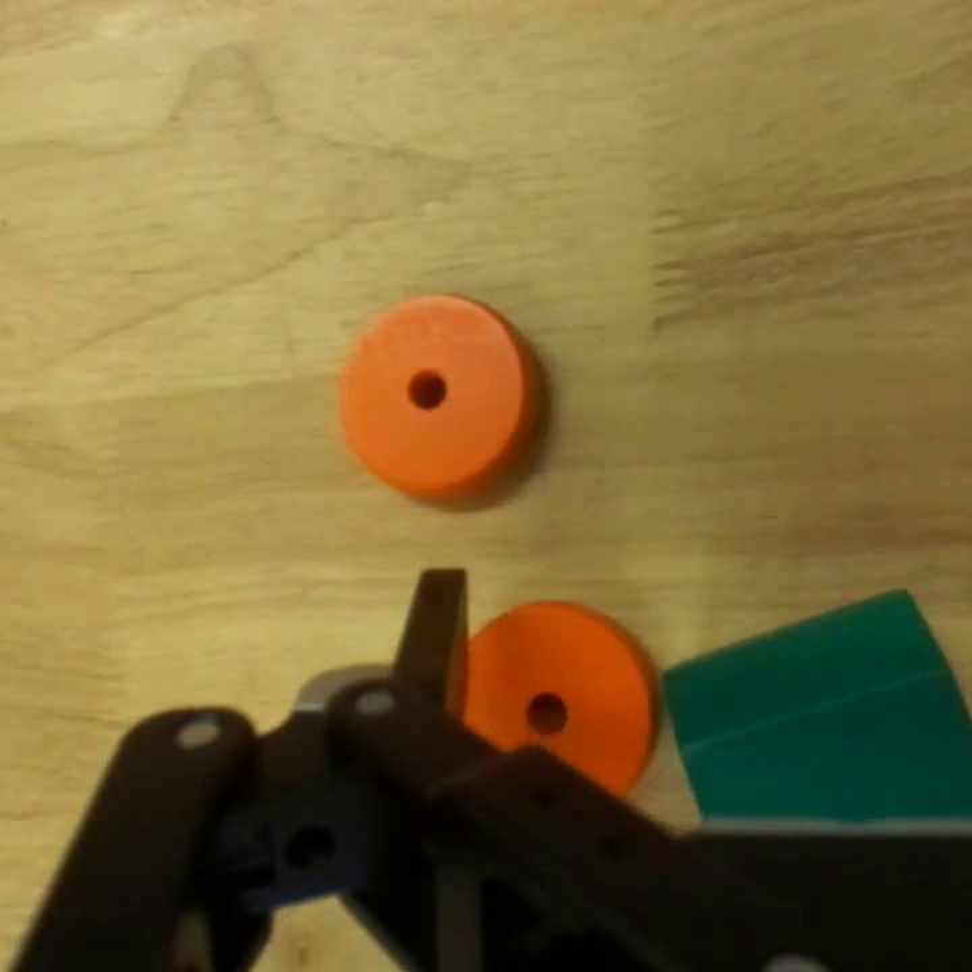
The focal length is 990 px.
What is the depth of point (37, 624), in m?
0.200
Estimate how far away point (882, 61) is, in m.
0.174
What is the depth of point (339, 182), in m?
0.194
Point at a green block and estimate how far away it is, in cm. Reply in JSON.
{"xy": [837, 728], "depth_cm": 13.8}
